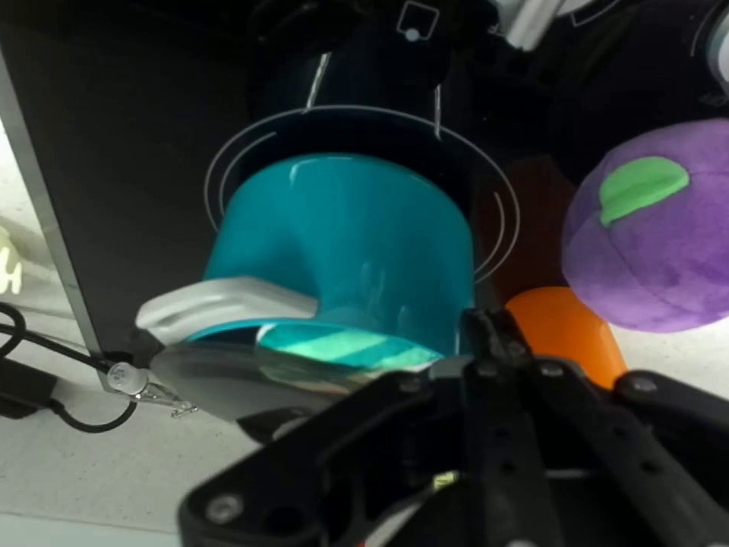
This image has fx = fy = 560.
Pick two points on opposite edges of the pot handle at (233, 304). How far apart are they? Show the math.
Actual size ≈ 5.2 cm
Edges: (135, 323), (298, 292)
Size in pixels = √((298 - 135)² + (323 - 292)²) = 166 px
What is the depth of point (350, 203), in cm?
19.2
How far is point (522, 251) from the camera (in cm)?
26.1
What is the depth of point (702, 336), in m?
0.320
